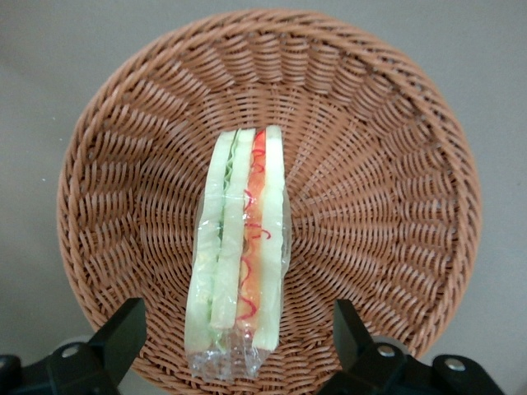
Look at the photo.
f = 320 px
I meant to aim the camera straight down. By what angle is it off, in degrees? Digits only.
10

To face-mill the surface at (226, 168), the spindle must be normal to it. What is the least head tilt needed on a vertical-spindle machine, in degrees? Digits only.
46

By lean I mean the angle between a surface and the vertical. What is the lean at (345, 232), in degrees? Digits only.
83

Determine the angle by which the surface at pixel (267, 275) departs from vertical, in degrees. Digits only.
47

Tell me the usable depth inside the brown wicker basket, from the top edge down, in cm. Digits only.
4.5

